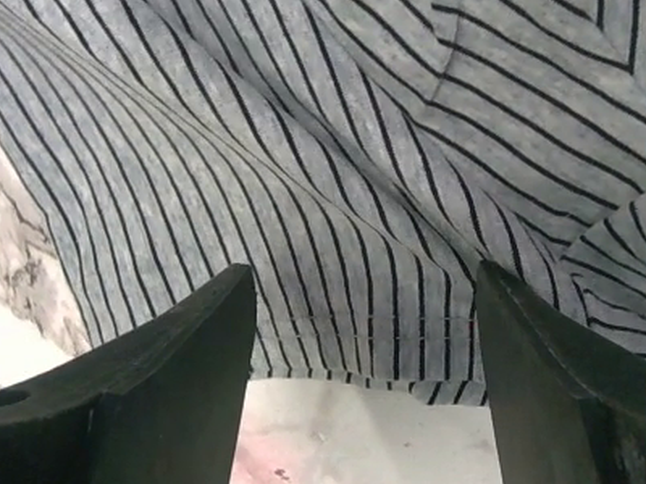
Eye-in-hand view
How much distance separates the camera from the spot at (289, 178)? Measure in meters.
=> 0.154 m
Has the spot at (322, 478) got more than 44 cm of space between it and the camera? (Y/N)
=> N
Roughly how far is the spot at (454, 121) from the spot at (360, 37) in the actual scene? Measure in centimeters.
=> 2.8 cm
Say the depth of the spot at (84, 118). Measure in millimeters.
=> 171 mm
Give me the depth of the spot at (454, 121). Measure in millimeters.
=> 136 mm
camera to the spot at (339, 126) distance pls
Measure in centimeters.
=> 14.4 cm
